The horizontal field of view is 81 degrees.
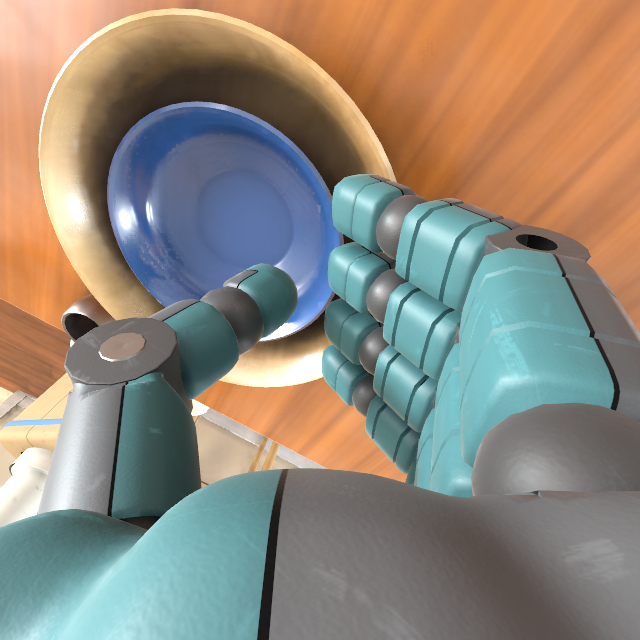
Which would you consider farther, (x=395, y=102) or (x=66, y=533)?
(x=395, y=102)

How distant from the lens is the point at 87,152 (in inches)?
8.03

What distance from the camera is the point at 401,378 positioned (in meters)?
0.139

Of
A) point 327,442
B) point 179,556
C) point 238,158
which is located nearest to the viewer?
point 179,556

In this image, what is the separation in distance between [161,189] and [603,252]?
264mm

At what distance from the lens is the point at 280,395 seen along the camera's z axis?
0.344 m

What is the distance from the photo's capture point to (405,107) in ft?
0.638

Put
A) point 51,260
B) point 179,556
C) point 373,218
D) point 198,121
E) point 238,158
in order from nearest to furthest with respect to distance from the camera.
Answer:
point 179,556 → point 373,218 → point 198,121 → point 238,158 → point 51,260

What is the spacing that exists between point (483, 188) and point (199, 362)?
0.590ft

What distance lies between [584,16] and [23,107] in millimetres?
317

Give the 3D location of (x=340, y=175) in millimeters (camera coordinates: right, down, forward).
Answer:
(11, -80, 206)

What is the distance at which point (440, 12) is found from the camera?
0.171m

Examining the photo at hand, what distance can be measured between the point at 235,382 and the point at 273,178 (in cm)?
13.5

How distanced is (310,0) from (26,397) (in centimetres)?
293.7

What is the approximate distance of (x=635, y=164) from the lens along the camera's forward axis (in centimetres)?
18.7

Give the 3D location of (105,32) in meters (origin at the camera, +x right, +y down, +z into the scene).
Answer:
(-0.087, -0.116, 0.150)

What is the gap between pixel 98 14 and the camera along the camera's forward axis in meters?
0.201

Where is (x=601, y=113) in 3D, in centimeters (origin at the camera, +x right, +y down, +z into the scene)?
(13.6, -9.9, 17.9)

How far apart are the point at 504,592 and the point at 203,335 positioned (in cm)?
11.3

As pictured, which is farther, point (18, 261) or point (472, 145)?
point (18, 261)

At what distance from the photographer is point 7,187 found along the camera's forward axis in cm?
27.8

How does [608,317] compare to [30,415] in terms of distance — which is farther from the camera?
[30,415]

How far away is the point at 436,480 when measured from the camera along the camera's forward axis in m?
0.083
